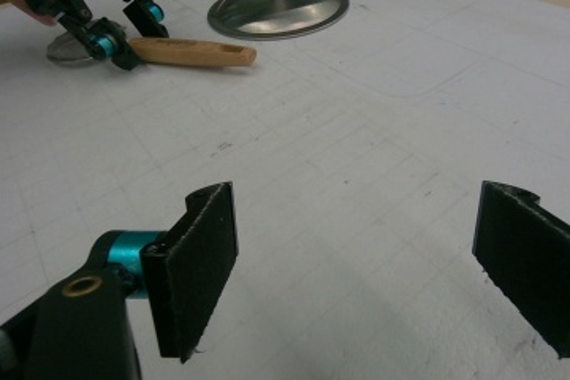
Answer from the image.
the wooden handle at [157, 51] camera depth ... 11.2 inches
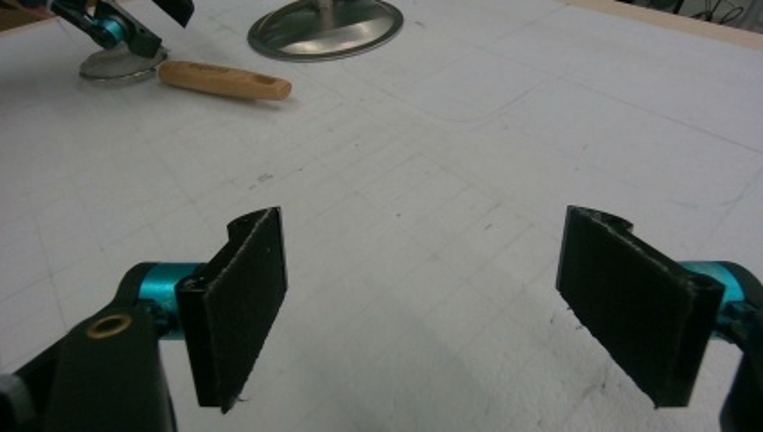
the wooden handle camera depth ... 11.1 inches
